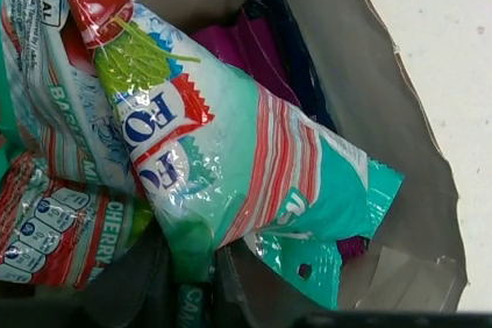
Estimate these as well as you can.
Q1. How far are the fingers' ends from the teal-pink sweet packet located at [200, 156]?
A1. ~4.5 cm

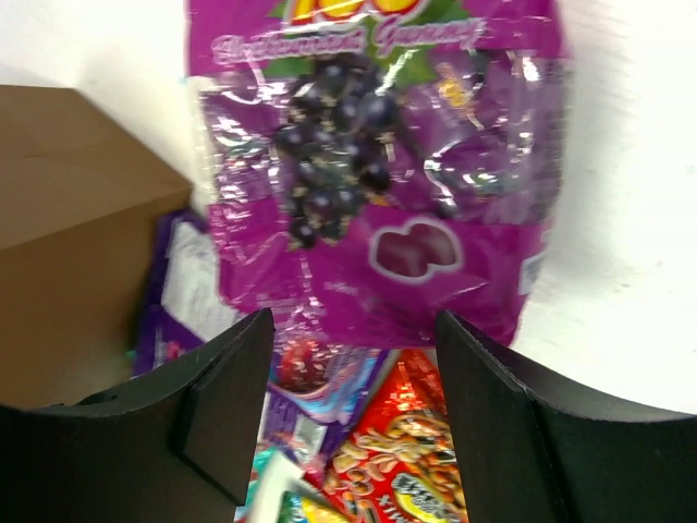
Q2. How far are the fingers' ends from the purple grape gummy packet located at [370, 196]?
A2. ~4.4 cm

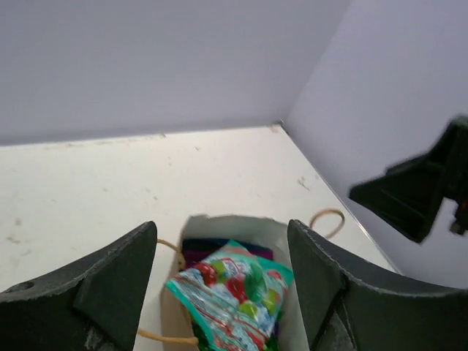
Q3. How far are the fingers' ends from the teal packet located at [236, 290]?
A3. ~19.0 cm

